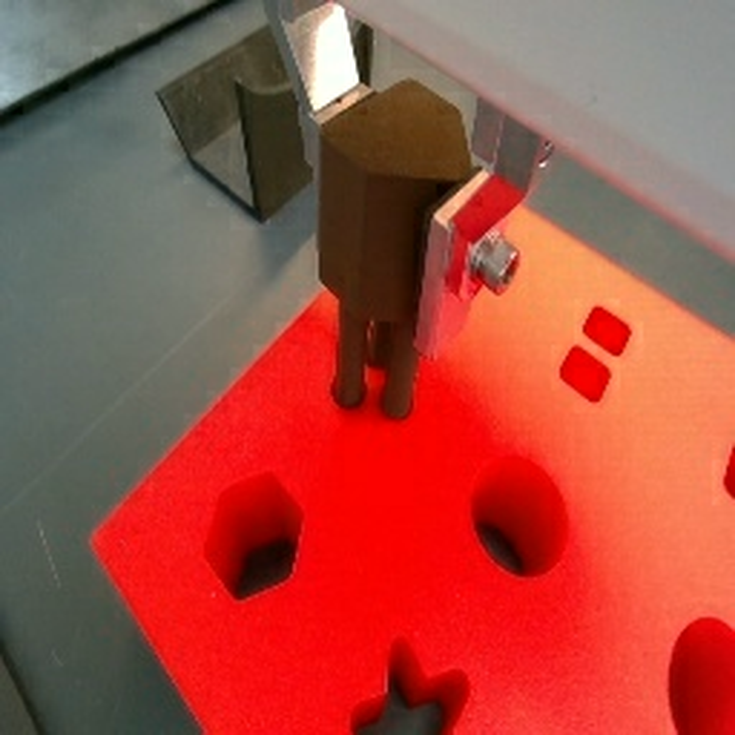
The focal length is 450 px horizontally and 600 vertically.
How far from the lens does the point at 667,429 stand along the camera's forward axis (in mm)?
182

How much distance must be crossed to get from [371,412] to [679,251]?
25.7cm

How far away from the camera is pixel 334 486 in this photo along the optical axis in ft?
0.556

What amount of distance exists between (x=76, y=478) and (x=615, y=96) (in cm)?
25.0

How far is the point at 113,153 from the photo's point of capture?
34.6cm

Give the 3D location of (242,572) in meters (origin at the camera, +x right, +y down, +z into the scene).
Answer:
(-0.051, 0.066, 0.196)

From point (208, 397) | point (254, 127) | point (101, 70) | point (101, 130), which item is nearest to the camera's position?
point (208, 397)

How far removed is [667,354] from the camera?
0.655 feet

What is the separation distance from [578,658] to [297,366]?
0.131 meters

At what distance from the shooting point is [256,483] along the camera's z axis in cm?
17.4

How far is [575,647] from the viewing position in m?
0.144

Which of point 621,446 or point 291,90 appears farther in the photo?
point 291,90

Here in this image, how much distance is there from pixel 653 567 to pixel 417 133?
137mm

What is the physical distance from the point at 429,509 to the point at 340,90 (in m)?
0.110

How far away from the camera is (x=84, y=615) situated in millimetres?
194

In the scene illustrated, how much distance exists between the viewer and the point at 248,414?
0.601ft

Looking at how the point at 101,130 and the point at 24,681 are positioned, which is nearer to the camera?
the point at 24,681

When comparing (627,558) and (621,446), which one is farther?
(621,446)

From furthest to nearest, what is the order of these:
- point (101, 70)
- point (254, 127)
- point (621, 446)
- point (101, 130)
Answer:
point (101, 70) → point (101, 130) → point (254, 127) → point (621, 446)

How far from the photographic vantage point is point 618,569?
0.156 meters

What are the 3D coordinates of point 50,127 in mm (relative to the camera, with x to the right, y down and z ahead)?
(-250, -148, 361)

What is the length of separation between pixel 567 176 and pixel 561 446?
0.738 feet

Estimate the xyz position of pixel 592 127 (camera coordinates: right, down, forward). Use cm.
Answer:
(3.4, -2.7, 6.5)
